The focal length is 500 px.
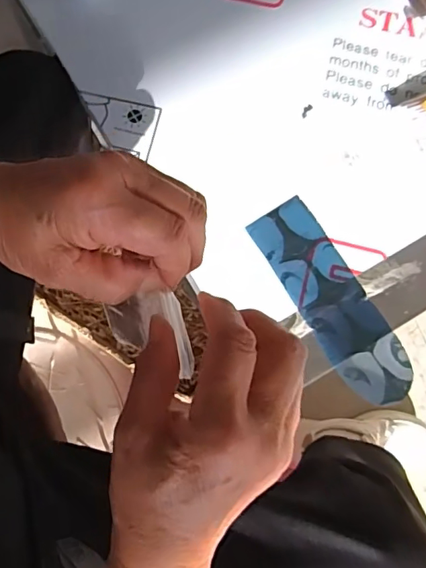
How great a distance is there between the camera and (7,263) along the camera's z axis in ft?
0.769

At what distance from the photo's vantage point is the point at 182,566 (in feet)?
0.737

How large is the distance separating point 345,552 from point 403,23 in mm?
482

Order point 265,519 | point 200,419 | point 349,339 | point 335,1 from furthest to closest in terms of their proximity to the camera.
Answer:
point 335,1 → point 349,339 → point 265,519 → point 200,419

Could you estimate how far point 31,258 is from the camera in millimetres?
220

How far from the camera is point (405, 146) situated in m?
0.481

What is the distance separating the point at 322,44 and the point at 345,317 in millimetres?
269

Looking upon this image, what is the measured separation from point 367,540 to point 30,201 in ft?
1.154

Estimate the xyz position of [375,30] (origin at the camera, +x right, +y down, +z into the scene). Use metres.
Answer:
(0.160, -0.252, 0.501)

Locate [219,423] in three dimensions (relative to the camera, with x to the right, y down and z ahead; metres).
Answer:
(0.002, 0.057, 0.210)

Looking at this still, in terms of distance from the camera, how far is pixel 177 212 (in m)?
0.229

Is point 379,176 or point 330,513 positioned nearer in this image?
point 330,513

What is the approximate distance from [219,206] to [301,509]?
0.860 ft

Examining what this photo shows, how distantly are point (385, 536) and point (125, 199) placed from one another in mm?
341

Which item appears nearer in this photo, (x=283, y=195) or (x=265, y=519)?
(x=265, y=519)

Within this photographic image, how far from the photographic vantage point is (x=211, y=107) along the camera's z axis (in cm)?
47.5

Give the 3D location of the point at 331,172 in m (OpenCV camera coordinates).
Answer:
(0.109, -0.105, 0.473)

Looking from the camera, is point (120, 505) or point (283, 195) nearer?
point (120, 505)

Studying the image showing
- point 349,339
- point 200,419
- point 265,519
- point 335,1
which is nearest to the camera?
point 200,419

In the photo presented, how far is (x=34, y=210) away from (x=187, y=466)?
128 millimetres

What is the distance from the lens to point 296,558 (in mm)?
388

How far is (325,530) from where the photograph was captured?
39.5 cm

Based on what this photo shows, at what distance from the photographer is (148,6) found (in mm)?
499
